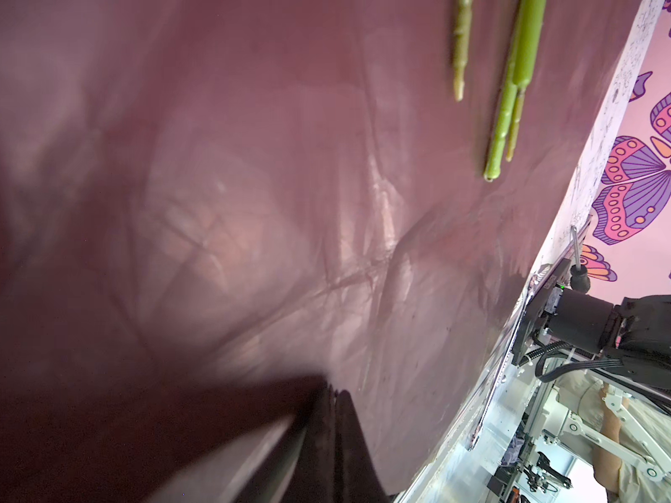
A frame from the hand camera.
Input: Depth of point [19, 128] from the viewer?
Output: Close to 3.5 centimeters.
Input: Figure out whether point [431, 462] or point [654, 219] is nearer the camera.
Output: Point [431, 462] sits closer.
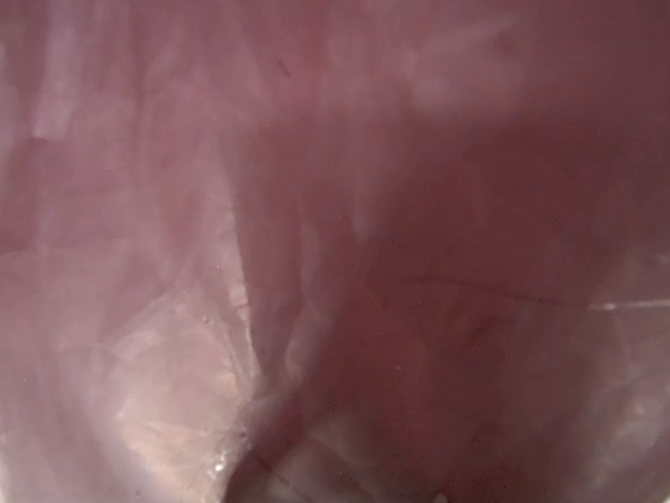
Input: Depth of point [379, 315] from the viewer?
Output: Close to 8.3 centimeters.
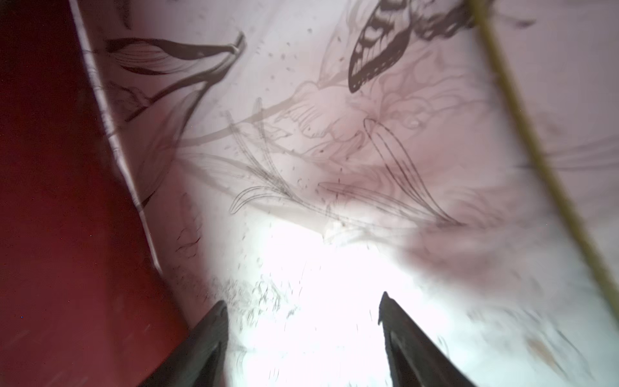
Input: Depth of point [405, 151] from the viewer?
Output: Close to 10.2 centimeters.
